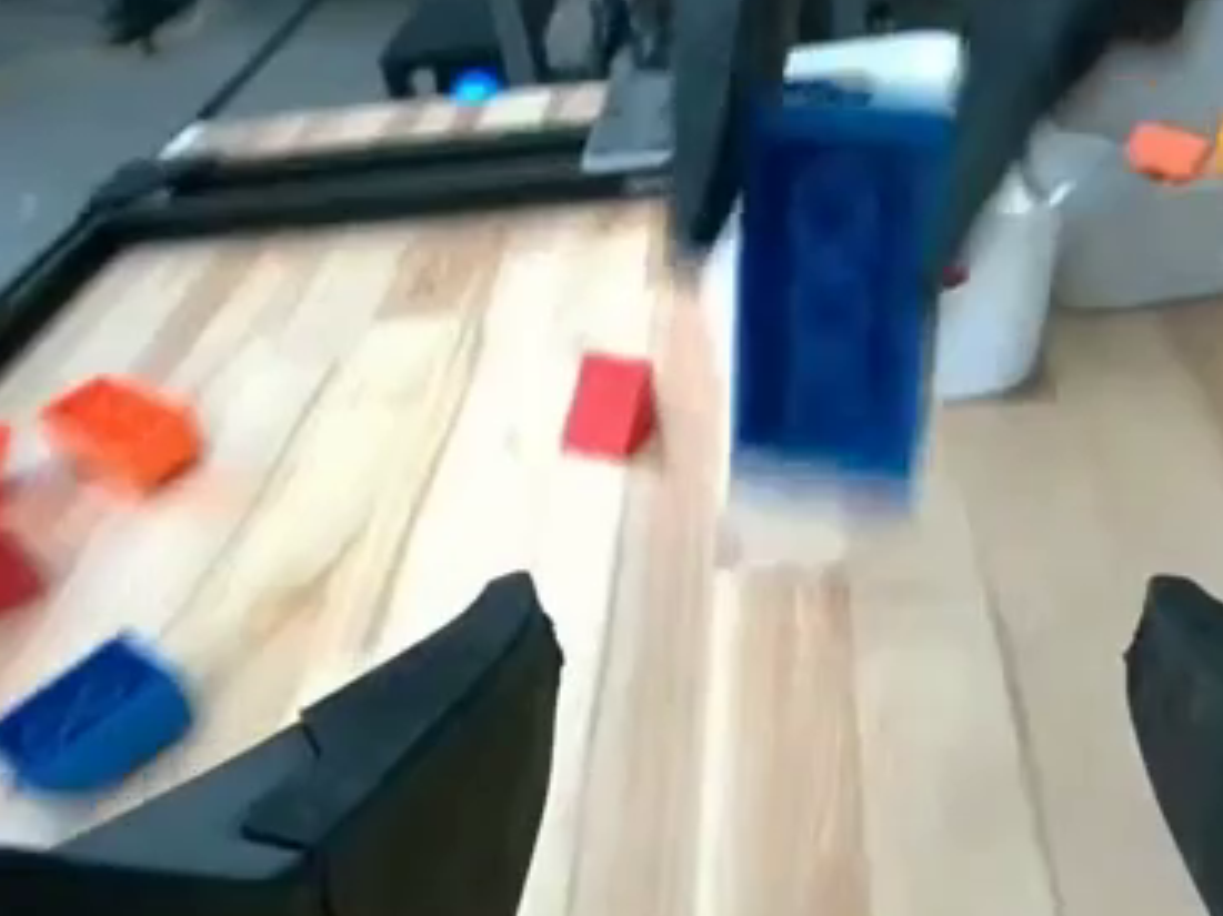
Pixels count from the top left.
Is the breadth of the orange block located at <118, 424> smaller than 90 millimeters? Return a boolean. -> True
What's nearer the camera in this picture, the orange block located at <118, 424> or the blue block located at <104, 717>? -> The blue block
